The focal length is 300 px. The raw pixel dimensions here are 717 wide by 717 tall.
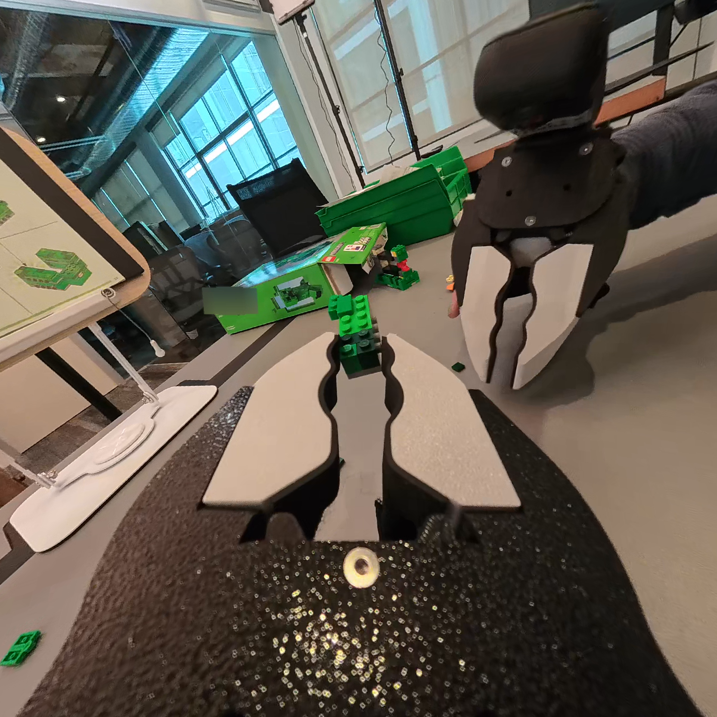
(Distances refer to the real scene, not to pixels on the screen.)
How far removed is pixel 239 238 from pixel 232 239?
0.264ft

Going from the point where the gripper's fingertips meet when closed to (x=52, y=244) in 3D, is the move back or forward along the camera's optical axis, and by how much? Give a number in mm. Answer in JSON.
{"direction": "forward", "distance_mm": 193}

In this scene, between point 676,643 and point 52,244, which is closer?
point 676,643

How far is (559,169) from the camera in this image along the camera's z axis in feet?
0.570

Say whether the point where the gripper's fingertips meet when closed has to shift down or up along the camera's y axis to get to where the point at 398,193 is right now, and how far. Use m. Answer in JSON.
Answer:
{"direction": "up", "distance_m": 0.308}

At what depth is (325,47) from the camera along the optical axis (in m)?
3.537

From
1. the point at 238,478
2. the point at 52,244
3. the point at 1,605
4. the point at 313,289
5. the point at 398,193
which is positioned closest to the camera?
the point at 238,478

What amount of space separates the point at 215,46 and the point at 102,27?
3.822 feet

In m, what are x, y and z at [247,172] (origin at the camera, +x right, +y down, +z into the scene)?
(-1.831, -3.061, 4.957)

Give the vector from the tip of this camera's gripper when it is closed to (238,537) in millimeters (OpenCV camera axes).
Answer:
(-23, 43, -87)

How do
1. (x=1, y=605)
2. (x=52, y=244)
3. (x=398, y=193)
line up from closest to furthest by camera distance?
(x=1, y=605)
(x=52, y=244)
(x=398, y=193)

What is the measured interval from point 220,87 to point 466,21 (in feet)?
11.010

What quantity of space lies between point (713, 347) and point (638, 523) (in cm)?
13.4

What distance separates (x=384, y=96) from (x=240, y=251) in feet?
8.264

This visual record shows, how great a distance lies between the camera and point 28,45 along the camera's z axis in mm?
2659

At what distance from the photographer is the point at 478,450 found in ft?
0.246

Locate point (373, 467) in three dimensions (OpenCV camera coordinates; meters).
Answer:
(0.011, 0.077, 0.211)

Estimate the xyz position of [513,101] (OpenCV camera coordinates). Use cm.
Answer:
(6.2, -10.3, 12.1)

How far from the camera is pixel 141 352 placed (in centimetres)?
368.5

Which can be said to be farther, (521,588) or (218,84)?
(218,84)

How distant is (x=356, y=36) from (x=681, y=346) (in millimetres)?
4807

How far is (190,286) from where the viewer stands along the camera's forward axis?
3.030 m

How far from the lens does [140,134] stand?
15.177 ft

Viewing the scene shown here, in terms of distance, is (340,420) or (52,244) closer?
(340,420)

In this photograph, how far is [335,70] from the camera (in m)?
3.660

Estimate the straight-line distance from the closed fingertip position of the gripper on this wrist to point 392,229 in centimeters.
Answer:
56.2

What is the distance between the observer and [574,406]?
0.619 ft
